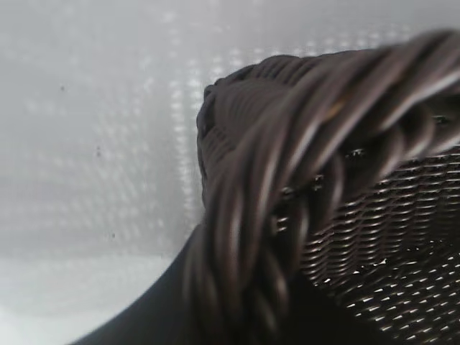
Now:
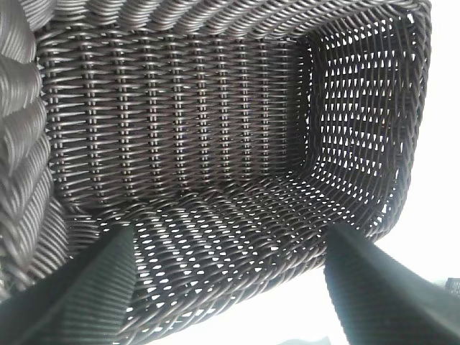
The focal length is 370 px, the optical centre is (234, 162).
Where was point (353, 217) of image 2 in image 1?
out of view
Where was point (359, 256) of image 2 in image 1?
on the gripper
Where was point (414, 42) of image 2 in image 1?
out of view
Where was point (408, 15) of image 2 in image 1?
out of view
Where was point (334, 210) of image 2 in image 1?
out of view
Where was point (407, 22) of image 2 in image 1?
out of view
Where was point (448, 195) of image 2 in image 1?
out of view
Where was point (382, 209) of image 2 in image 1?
out of view
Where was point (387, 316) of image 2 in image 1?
on the gripper
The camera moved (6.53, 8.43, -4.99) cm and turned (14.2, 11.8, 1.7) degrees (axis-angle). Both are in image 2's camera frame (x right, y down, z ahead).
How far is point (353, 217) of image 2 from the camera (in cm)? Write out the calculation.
In image 1: out of view, so can't triangulate
Estimated depth ≈ 30.2 cm
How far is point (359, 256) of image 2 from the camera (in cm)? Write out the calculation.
In image 1: it moves with the camera, so can't triangulate
Estimated depth ≈ 10.4 cm
